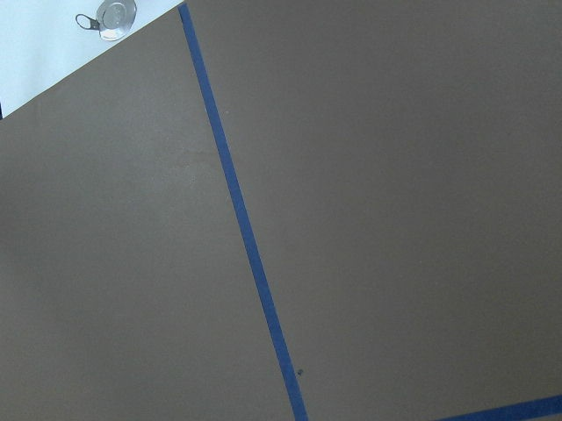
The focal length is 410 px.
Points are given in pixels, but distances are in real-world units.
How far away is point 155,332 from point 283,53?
10.59 inches

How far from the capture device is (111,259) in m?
0.392

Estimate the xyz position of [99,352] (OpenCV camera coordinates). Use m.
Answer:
(-0.172, 0.133, 0.387)

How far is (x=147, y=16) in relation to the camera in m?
0.541

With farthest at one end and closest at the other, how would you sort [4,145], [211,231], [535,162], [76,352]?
[4,145]
[76,352]
[211,231]
[535,162]

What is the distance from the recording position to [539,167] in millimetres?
265

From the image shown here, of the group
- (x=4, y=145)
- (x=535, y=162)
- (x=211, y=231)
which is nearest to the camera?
(x=535, y=162)

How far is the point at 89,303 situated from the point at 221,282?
0.150 m

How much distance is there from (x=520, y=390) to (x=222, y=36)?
35.9cm

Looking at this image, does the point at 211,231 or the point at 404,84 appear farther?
the point at 211,231

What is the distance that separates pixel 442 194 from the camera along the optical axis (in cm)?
28.6

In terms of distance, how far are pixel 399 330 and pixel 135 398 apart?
0.801ft

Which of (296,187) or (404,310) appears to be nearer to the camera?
(404,310)

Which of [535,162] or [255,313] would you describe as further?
[255,313]

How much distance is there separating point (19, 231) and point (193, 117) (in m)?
0.244

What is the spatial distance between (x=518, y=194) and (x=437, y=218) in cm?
5.3

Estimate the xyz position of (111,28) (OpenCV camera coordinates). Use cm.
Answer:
(-23.5, -25.4, 56.1)

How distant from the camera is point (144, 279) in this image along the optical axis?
14.77 inches

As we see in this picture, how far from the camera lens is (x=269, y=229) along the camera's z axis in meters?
0.333

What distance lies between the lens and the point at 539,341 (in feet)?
0.839

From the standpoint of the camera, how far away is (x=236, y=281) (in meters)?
0.340

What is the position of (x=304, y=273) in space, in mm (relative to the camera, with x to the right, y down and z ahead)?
(18, 48, 318)

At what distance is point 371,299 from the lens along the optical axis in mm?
297
